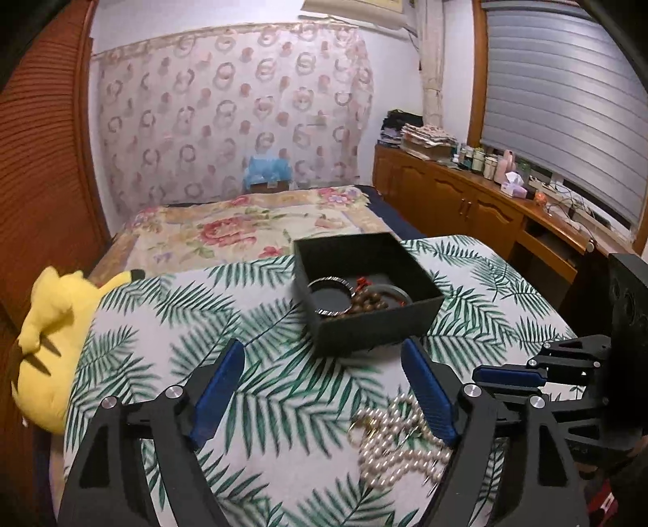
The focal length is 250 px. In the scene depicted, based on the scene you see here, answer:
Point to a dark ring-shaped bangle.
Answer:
(395, 290)

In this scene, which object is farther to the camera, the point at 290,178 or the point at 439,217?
the point at 290,178

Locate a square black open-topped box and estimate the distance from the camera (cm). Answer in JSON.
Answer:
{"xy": [377, 324], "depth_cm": 21.6}

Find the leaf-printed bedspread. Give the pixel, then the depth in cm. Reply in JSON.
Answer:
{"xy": [259, 389], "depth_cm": 20.0}

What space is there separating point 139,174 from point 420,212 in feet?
7.368

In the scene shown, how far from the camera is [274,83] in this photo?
1.486 m

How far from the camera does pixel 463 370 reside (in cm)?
21.7

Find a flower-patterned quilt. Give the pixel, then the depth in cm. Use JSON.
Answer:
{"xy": [243, 235], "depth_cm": 100.4}

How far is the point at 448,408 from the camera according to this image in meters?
0.067

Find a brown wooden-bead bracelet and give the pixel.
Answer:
[371, 302]

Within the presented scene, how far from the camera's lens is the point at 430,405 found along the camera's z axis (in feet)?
0.260

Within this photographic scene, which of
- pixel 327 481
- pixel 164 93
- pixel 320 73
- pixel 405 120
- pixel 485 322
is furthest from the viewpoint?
pixel 405 120

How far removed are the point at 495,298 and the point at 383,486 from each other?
0.297 m

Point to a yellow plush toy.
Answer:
[53,345]

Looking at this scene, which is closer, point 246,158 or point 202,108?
point 202,108

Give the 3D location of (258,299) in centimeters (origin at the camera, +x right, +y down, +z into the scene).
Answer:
(-7.7, 2.8, 29.0)

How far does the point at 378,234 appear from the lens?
0.311 metres

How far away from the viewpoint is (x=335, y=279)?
301 millimetres

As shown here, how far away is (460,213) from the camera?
1340mm

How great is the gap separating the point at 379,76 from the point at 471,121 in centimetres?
89.2

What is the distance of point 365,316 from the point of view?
20.3cm

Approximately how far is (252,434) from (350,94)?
225.0 cm

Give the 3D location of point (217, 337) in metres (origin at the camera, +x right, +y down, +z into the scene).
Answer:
(-0.112, 0.065, 0.240)
